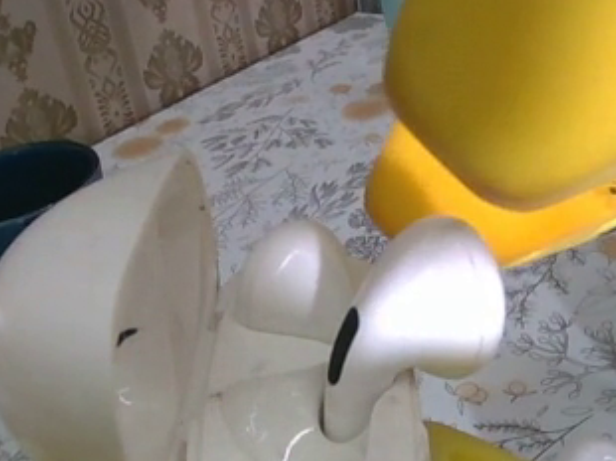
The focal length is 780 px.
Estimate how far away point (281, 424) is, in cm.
6.4
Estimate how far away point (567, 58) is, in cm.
4.6
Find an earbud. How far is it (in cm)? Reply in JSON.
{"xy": [428, 307], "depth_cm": 6.7}
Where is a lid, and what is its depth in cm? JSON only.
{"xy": [98, 314], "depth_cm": 5.7}
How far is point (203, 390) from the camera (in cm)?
6.8
